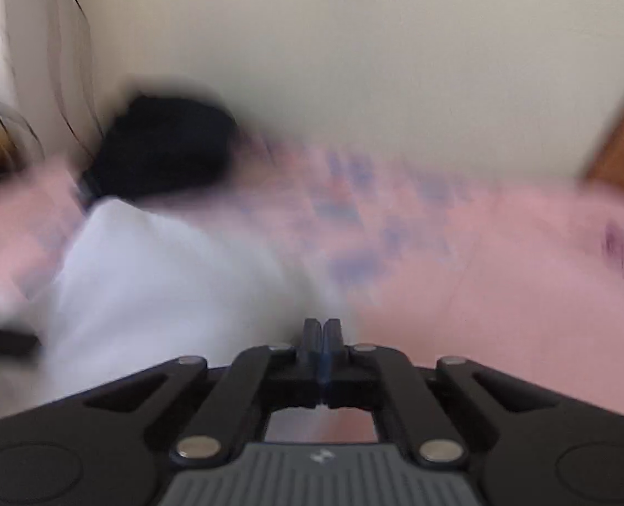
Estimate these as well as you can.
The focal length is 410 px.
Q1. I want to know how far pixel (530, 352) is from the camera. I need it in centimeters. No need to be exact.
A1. Looks like 23 cm.

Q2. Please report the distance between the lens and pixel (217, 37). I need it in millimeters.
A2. It's 526 mm away.

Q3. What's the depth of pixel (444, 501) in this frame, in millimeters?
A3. 47 mm or so.

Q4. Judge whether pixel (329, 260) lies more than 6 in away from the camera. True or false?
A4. true

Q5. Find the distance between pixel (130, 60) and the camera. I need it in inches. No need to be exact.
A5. About 24 in from the camera.

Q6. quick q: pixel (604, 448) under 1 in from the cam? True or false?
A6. false

